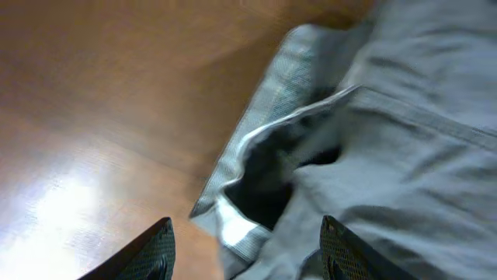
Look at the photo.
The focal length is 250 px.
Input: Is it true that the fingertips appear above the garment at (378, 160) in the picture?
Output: no
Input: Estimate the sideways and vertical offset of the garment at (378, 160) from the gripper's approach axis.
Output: 9.8 cm to the right, 2.5 cm down
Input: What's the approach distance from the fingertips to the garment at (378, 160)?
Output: 9.3 cm
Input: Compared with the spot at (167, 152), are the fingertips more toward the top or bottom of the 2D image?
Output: bottom
